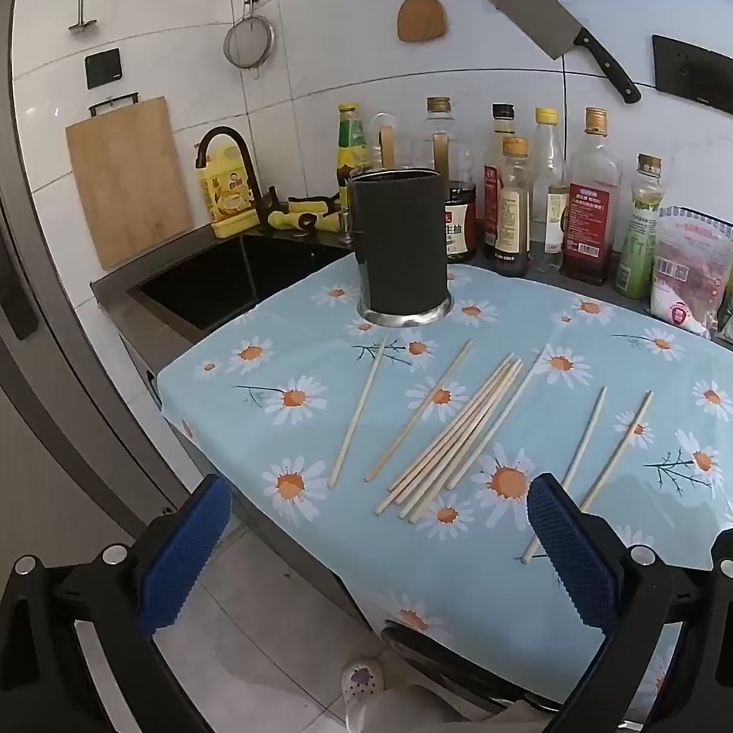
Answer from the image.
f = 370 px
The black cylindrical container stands 6.3 inches high.
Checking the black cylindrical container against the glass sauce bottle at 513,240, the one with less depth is the black cylindrical container.
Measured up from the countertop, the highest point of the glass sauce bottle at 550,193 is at 8.9 inches.
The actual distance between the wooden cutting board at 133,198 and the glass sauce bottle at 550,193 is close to 32.5 inches.
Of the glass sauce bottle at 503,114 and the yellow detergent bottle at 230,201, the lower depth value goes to the glass sauce bottle.
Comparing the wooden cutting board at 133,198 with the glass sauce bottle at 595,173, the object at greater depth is the wooden cutting board.
